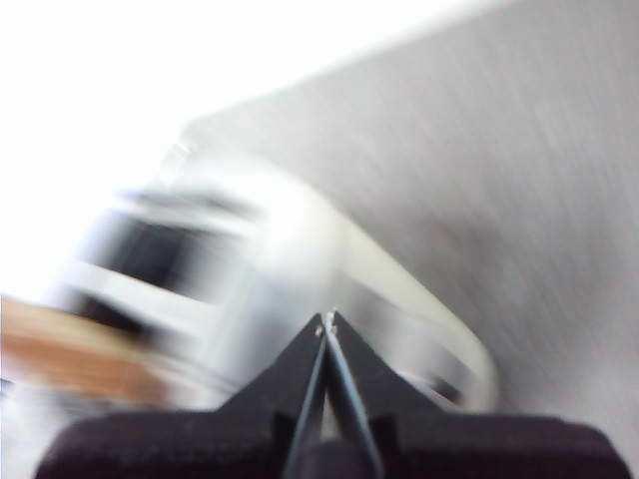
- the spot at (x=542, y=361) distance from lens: 26 cm.
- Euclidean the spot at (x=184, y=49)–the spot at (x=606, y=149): 69 cm.
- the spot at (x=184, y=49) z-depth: 77 cm.
